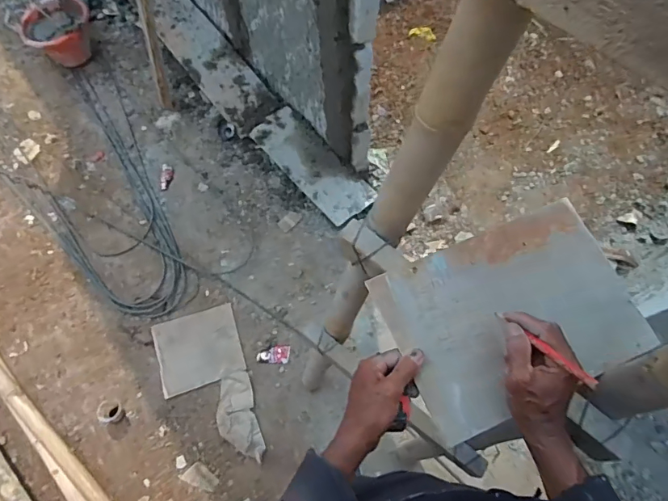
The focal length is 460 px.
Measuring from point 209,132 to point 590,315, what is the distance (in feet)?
5.532

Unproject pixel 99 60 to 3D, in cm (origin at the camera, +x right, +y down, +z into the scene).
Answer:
(-106.6, -86.6, 208.6)

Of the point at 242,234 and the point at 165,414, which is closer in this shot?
the point at 165,414

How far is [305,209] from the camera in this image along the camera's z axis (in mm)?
1837

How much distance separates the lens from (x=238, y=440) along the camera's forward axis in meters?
1.450

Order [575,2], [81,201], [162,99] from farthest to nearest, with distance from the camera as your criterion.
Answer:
[162,99] > [81,201] > [575,2]

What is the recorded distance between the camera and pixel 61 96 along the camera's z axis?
2.016m

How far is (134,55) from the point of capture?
6.947ft

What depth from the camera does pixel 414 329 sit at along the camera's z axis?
0.626m

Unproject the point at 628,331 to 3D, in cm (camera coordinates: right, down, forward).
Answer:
(40.3, 11.1, 63.6)

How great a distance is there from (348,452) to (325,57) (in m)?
1.318

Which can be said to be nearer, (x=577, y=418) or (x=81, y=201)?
(x=577, y=418)

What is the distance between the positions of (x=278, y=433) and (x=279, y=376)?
0.179m

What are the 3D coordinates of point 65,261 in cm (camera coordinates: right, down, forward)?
(-100.8, 4.1, 171.6)

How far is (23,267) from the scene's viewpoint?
1701mm

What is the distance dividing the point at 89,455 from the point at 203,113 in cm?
136.5

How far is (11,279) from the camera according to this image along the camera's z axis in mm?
1678

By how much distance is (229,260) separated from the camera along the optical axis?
1.733m

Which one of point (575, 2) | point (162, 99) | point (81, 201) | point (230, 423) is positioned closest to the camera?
point (575, 2)

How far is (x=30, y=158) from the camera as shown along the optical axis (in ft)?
6.177

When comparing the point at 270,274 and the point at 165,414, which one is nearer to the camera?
the point at 165,414

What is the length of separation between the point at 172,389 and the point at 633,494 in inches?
60.21

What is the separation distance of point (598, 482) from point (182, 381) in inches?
52.31
